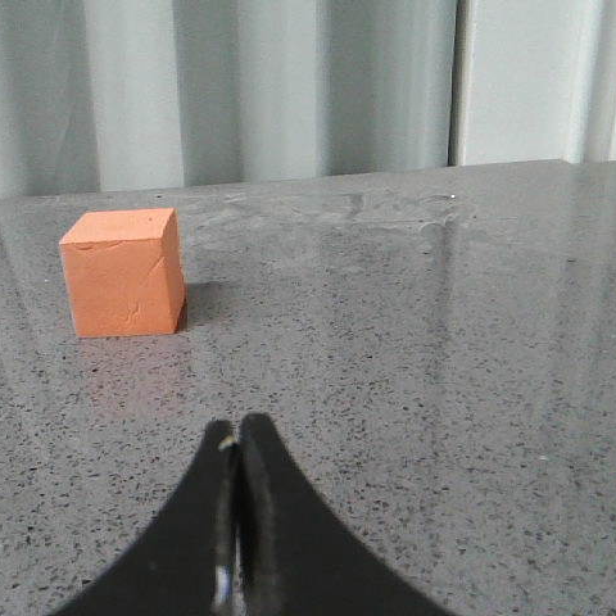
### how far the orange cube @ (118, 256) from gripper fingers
About 10.3 in.

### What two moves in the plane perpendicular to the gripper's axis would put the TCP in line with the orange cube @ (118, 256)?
Left: 2.8 in and down: 1.4 in.

